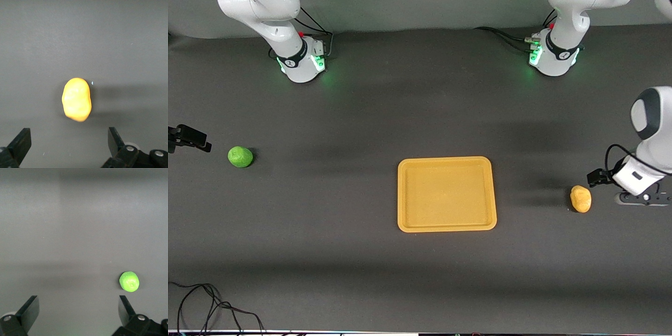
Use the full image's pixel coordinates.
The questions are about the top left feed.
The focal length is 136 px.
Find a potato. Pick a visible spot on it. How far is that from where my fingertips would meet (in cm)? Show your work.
Where the fingertips would meet: pixel (69, 136), depth ≈ 16.4 cm
Potato: pixel (76, 99), depth ≈ 27.2 cm
Ahead = object depth - fingertip depth = 27.2 - 16.4 = 10.8 cm
Right of the fingertips ≈ 0.6 cm
Down from the fingertips ≈ -3.4 cm
Total distance = sqrt(ahead^2 + right^2 + down^2) = sqrt(10.8^2 + 0.6^2 + (-3.4)^2) = 11.3 cm
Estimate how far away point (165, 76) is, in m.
0.31
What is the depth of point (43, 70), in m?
0.32
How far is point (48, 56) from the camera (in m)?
0.31
